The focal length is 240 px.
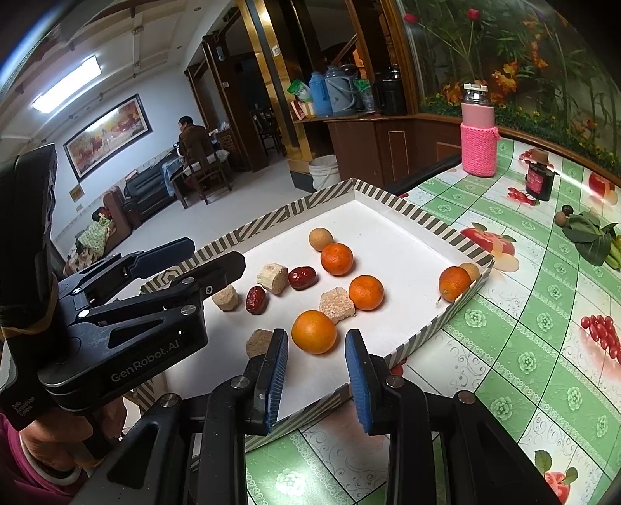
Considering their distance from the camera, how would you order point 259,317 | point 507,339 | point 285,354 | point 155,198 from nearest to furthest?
point 285,354 < point 507,339 < point 259,317 < point 155,198

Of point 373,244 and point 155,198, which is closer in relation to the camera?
point 373,244

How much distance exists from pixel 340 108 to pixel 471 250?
1.498m

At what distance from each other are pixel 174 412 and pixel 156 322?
0.129ft

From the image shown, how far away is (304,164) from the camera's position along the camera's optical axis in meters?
2.046

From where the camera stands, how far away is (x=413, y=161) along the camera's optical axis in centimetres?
128.5

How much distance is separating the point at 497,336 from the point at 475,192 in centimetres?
28.2

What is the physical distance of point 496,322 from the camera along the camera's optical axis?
167 millimetres

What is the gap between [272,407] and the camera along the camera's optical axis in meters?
0.073

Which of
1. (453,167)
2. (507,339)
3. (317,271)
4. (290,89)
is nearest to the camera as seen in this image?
(507,339)

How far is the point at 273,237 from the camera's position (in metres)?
0.308

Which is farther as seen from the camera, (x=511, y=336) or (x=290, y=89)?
(x=290, y=89)

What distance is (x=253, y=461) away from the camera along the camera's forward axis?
0.137m

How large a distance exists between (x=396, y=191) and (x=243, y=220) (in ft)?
6.702

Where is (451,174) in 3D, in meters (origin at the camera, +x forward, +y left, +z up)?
(0.380, -0.272, 0.199)

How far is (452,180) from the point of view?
364 millimetres

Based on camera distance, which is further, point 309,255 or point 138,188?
point 138,188

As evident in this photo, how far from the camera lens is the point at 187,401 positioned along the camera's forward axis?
0.070m

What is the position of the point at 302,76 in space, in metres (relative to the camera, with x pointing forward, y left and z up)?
(1.482, 0.085, 1.667)

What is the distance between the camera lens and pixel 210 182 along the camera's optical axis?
3.062 m

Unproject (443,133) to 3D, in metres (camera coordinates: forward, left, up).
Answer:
(1.001, -0.723, 0.789)

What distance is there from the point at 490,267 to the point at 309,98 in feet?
6.019

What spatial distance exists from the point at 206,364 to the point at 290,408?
3.68 inches
